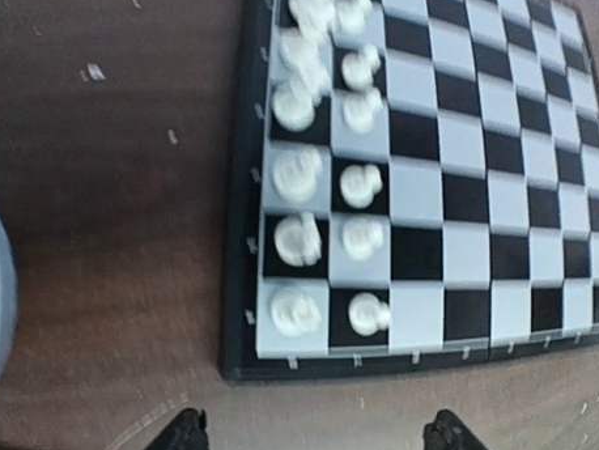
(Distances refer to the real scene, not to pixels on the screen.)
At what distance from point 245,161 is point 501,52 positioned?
0.614 feet

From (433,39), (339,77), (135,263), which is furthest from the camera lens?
(433,39)

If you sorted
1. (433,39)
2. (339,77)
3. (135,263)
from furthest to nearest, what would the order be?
(433,39), (339,77), (135,263)

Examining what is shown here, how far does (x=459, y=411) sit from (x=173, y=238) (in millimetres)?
183

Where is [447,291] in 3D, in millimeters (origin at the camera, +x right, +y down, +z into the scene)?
(76, 34, 217)

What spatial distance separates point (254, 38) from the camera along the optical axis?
20.9 cm

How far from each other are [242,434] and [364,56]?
203 mm

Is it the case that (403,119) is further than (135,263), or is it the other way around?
(403,119)

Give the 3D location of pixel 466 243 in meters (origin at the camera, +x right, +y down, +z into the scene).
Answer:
(0.089, 0.011, 0.224)

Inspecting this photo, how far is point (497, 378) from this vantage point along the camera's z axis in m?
0.237

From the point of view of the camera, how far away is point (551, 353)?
0.232 m

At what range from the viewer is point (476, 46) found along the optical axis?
24.8 centimetres

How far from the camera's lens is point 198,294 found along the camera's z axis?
20.0cm

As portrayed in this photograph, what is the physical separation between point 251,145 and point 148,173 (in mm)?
52

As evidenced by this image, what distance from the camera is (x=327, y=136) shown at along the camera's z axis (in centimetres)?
21.0

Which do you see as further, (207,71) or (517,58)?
(517,58)

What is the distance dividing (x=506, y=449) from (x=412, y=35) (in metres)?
0.261

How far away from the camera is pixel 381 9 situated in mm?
232

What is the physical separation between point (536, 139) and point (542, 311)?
0.357ft

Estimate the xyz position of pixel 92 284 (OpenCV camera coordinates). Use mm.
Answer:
(-96, 28, 187)

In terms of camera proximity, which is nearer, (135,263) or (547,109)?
(135,263)

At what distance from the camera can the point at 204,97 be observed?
0.214m

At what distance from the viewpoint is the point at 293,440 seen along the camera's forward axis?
20.1cm
